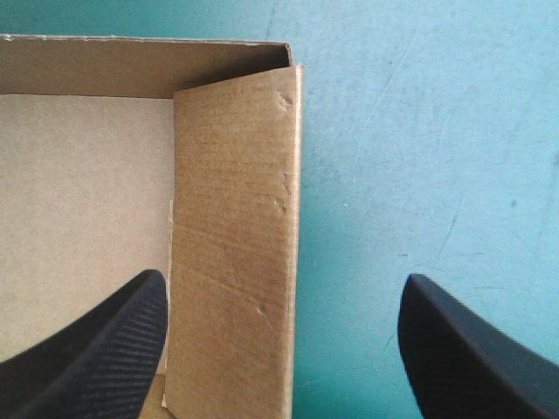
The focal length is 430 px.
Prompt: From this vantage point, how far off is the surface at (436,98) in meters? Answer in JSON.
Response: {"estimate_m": 0.269}

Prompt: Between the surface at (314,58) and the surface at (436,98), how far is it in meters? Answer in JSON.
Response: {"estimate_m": 0.079}

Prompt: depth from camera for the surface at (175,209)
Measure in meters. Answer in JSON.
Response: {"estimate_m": 0.245}

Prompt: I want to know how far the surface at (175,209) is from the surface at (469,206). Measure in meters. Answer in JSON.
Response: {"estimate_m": 0.178}

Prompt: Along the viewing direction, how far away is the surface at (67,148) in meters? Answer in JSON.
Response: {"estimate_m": 0.255}

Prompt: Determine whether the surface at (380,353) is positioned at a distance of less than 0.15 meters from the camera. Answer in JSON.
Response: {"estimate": false}

